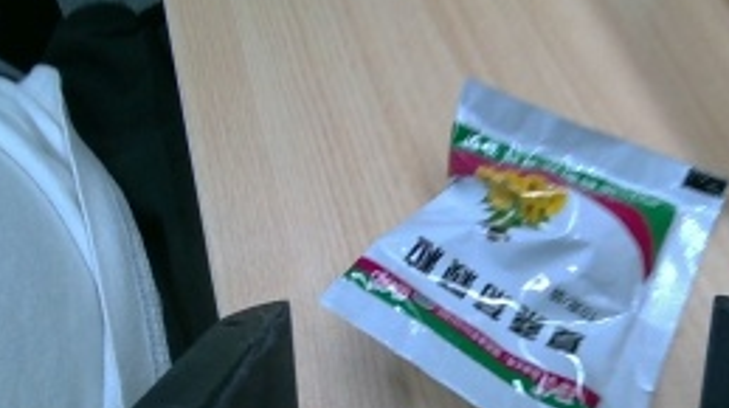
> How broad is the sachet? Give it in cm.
Approximately 6.6 cm.
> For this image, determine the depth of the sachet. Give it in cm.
Approximately 13.6 cm.
